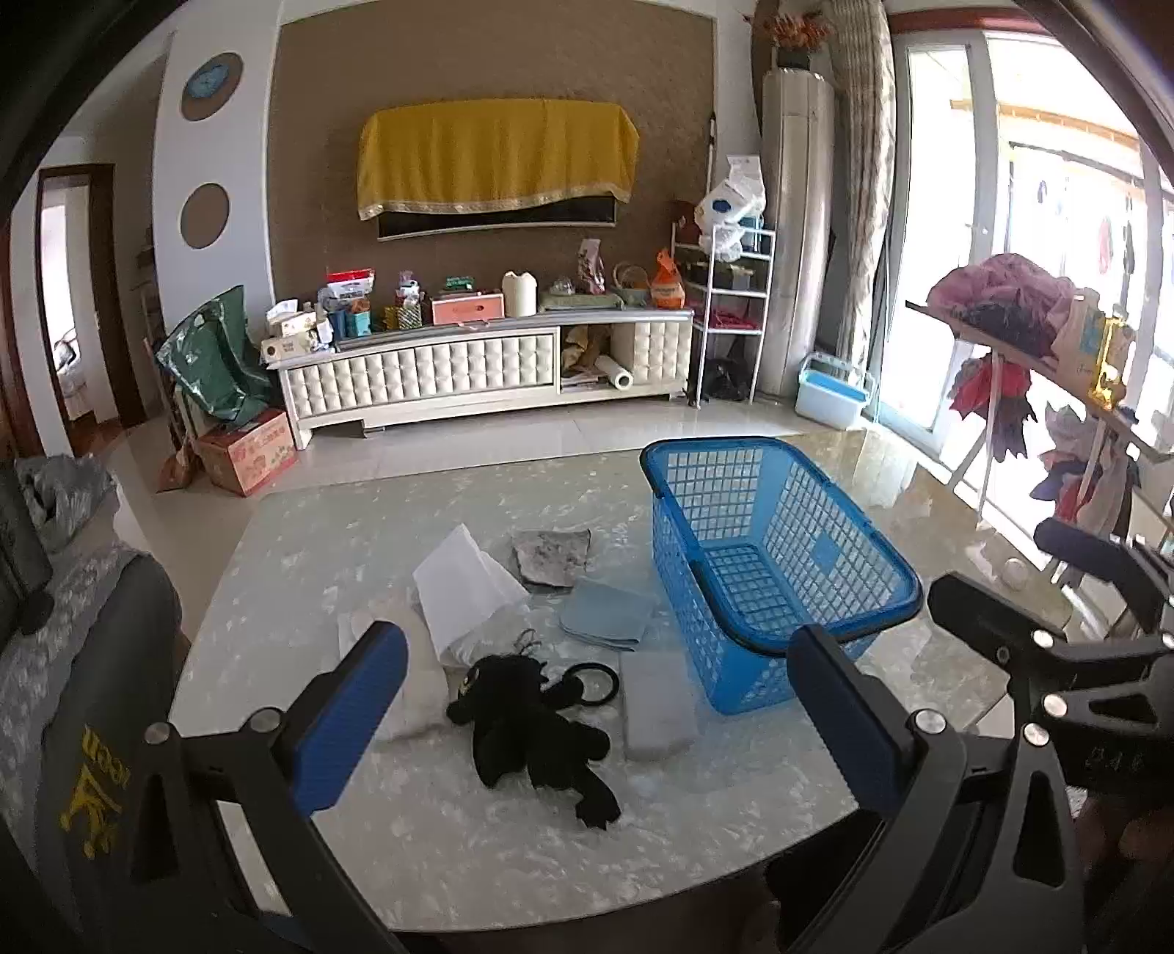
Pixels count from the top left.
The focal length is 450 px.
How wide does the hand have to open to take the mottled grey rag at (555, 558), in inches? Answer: 3.2 in
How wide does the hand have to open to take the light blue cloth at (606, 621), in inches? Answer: 3.4 in
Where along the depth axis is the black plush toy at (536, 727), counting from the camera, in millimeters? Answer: 274 mm
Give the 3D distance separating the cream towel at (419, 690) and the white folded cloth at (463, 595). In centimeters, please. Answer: 9.4 cm
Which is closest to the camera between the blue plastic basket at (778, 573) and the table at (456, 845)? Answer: the table
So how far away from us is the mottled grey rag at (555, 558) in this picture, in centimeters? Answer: 47.2 cm
